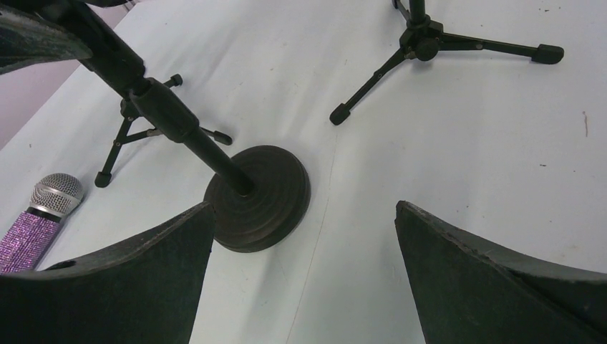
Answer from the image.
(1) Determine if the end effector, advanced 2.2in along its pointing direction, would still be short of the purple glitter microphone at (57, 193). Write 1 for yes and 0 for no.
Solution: 1
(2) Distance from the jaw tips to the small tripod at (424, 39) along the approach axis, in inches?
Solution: 8.2
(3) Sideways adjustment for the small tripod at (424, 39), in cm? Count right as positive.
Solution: 11.6
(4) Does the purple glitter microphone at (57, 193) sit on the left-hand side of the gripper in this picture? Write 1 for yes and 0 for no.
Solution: 1
